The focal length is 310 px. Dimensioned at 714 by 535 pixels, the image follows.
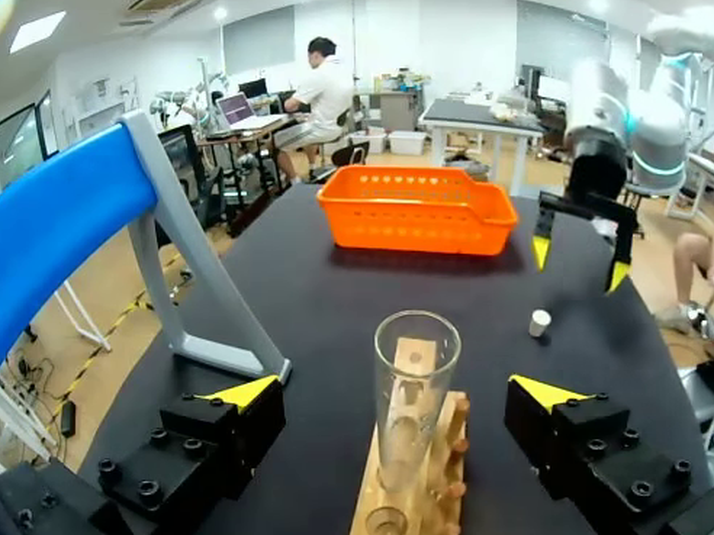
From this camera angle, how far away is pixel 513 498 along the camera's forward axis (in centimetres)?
17.3

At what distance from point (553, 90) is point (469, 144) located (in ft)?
6.499

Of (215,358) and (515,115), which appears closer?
(215,358)

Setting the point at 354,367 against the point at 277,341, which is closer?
the point at 354,367

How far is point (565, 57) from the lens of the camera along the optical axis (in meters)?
3.318

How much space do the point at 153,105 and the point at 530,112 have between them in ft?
15.342

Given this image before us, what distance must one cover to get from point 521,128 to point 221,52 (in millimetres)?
6121

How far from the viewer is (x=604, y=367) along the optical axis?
0.821 feet

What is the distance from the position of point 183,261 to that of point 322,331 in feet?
6.642

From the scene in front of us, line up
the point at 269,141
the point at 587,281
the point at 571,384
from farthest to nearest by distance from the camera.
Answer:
the point at 269,141 → the point at 587,281 → the point at 571,384

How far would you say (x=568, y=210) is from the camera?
0.305 metres

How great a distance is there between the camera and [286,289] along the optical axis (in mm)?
417

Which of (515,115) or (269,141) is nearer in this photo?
(515,115)

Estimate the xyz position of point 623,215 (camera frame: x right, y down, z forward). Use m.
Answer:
(0.309, -0.063, 0.258)

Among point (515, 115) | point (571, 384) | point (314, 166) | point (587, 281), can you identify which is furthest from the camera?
point (314, 166)

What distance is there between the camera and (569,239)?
461 mm

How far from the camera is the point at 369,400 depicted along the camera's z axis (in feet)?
0.894

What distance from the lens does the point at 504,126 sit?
139.3 centimetres

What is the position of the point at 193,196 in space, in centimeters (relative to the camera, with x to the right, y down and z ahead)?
(-79.9, -33.9, 131.9)

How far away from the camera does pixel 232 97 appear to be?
6.197 feet

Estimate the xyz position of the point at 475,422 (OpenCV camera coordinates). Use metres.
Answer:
(0.103, 0.142, 0.238)

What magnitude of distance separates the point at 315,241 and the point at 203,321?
0.734 ft

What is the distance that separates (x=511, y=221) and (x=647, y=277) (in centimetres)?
198.6
